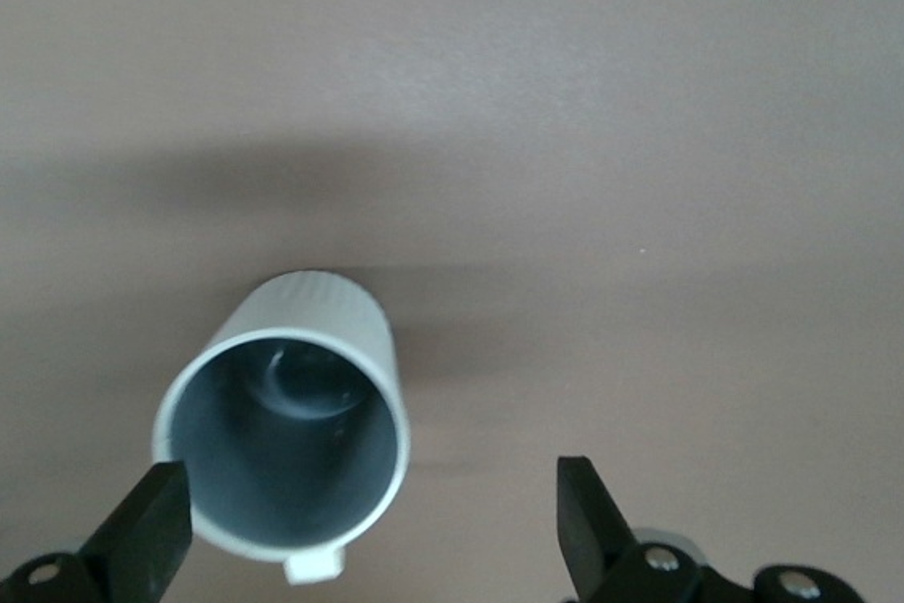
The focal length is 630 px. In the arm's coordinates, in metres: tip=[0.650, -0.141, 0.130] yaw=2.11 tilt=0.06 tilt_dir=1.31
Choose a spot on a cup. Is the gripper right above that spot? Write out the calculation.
Cup: pixel (284, 421)
Going straight down, the gripper lands at: (375, 393)
Offset right in the image ≈ -0.045 m
Offset up in the image ≈ -0.046 m
Image right, in the arm's axes = (cos(yaw), sin(yaw)) = (cos(2.11), sin(2.11)) = (-0.513, 0.858)
Image up, in the arm's axes = (-sin(yaw), cos(yaw)) = (-0.858, -0.513)
Move = offset right × image right + offset up × image up = -0.045 × (-0.513, 0.858) + (-0.046) × (-0.858, -0.513) = (0.063, -0.015) m
Target = tip + move = (0.650, -0.141) + (0.063, -0.015) = (0.713, -0.156) m
Distance to move = √(0.063² + (-0.015)²) = 0.065 m
Lined up (within 0.02 m)? 0.065 ≥ 0.02, so no
